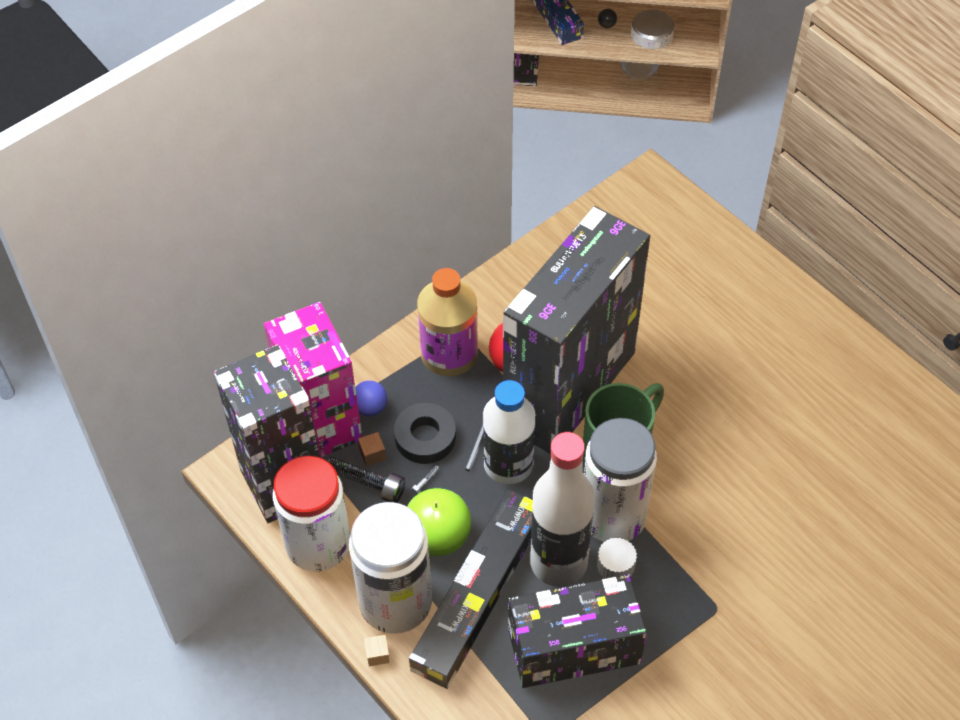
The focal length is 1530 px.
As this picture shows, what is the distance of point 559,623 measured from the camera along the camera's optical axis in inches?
58.27

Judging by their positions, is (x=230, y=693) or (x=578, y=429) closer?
(x=578, y=429)

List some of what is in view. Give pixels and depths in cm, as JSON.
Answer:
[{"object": "cap", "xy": [616, 558], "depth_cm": 157.6}]

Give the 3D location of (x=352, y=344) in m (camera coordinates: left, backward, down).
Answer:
(0.191, -2.296, -0.023)

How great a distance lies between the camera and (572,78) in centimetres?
325.2

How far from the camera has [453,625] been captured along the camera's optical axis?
1526mm

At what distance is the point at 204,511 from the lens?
2.318m

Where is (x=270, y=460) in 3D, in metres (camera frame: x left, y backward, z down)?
(0.210, -1.539, 0.101)

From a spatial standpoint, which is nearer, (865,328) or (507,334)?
(507,334)

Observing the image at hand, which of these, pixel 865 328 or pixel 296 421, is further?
pixel 865 328

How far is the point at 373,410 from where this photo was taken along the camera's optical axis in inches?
66.15

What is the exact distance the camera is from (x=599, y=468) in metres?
1.503

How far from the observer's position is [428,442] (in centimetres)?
166.3

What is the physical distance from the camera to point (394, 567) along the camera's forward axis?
4.715 feet

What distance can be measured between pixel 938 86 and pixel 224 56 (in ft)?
3.590

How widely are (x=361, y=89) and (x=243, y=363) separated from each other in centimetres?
52.9

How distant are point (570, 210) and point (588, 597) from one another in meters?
0.560

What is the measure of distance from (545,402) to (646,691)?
31.0cm
